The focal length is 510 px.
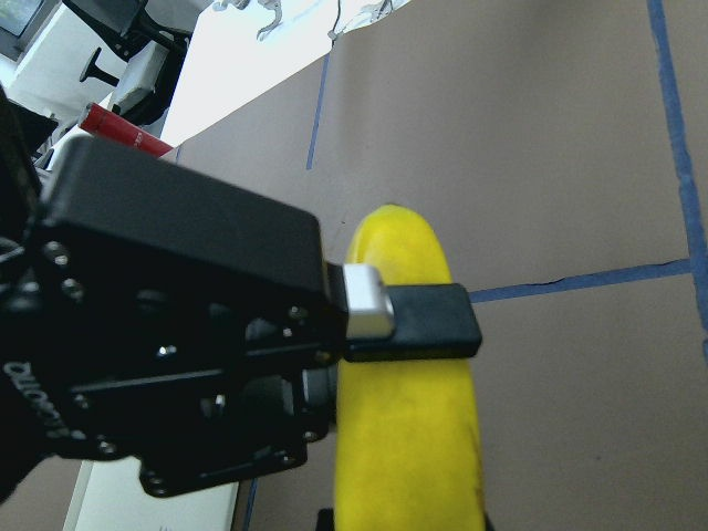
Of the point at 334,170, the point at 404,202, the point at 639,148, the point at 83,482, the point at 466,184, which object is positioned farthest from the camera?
the point at 83,482

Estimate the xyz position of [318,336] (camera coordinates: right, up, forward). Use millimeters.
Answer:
(-9, -18, 127)

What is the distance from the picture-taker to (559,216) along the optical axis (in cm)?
39.0

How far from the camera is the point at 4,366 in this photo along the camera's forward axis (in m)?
0.111

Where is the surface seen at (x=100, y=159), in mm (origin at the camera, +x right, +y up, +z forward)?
(-50, 20, 100)

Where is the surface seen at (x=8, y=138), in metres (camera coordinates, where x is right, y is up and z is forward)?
(-0.112, 0.040, 0.164)

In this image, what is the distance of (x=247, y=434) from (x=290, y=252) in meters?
0.075

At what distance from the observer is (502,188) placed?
0.436 meters

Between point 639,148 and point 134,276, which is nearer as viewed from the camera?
point 134,276

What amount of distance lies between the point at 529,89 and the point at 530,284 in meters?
0.186

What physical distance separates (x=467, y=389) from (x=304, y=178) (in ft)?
1.782

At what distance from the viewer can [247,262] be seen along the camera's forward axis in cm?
10.4

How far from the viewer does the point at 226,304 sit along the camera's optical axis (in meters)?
0.108

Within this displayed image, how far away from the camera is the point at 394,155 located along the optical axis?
54.7 cm

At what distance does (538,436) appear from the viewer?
1.123 ft

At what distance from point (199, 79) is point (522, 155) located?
1130mm

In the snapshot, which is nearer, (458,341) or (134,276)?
(134,276)

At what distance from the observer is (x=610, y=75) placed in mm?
404

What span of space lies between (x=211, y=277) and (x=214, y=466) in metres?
0.089

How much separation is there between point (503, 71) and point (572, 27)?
0.067 metres

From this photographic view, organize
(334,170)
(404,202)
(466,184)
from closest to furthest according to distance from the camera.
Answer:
(466,184) → (404,202) → (334,170)

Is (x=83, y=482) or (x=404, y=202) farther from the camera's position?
(x=83, y=482)

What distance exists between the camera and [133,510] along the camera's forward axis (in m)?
0.637
